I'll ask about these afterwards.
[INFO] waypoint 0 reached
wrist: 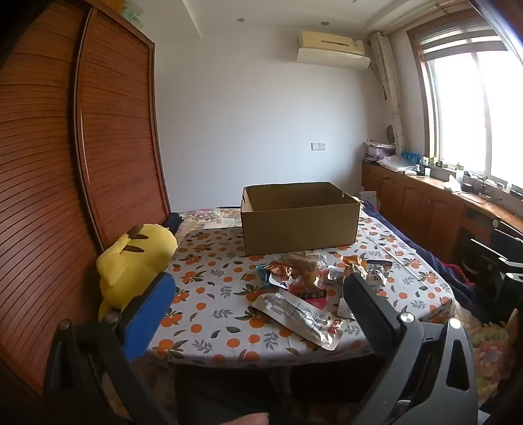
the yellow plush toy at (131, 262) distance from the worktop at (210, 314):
43 cm
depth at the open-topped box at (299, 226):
48 cm
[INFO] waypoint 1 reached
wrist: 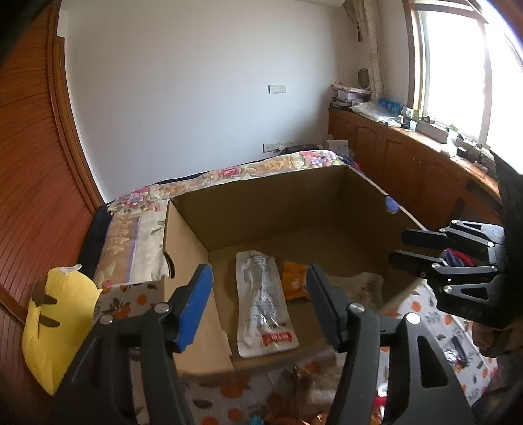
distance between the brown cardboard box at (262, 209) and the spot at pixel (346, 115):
182 cm
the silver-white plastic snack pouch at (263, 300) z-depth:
26 cm
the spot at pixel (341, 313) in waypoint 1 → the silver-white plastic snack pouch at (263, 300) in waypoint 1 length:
20 cm
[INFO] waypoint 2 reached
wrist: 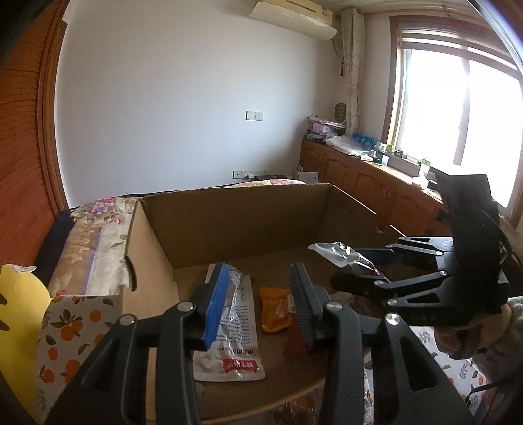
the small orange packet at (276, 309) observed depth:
23 cm
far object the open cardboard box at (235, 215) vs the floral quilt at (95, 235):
the floral quilt
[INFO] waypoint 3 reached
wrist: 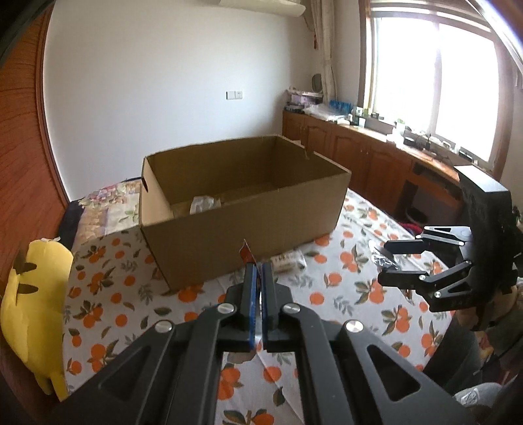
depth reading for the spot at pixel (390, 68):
121 cm
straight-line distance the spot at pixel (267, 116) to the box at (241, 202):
214 cm
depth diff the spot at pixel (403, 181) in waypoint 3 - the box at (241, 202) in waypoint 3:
91 cm
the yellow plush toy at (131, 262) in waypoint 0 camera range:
58 cm
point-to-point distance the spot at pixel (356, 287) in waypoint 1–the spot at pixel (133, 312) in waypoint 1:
35 cm
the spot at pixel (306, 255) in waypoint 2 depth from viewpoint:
35 cm
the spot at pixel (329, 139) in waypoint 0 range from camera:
212 cm
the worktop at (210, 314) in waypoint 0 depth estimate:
33 cm
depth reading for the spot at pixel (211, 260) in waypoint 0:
50 cm
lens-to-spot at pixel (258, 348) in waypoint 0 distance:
26 cm
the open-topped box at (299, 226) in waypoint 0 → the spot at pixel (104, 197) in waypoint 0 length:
78 cm
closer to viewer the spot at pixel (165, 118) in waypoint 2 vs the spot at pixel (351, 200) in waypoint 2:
the spot at pixel (351, 200) in waypoint 2
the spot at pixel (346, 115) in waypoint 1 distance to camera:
162 cm
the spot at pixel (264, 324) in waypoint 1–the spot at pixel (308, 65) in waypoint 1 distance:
211 cm
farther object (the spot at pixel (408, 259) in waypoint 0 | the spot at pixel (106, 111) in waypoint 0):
the spot at pixel (106, 111) in waypoint 0
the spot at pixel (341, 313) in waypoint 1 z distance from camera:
7 cm
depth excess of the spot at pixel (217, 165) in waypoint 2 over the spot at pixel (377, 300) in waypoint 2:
174 cm
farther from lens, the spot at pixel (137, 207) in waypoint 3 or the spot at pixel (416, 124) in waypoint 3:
the spot at pixel (416, 124) in waypoint 3
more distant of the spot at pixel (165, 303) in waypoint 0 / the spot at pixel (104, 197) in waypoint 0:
the spot at pixel (104, 197) in waypoint 0
